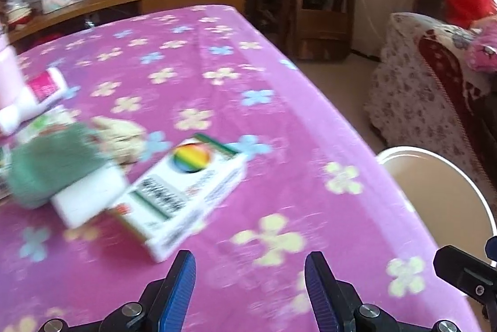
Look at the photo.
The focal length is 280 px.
Operator: With the white bottle located at [46, 89] as the reference, is the rainbow disc located at [192, 157] to its left or right in the image?
Robot: right
Operator: For the rainbow disc located at [192, 157] to reach the white bottle located at [46, 89], which vertical direction in the image does it need to move?
Robot: up
Operator: For grasp planning: is the width of the rainbow disc located at [192, 157] less than 50 millimetres? Write 1 for yes and 0 for no.
Robot: 1
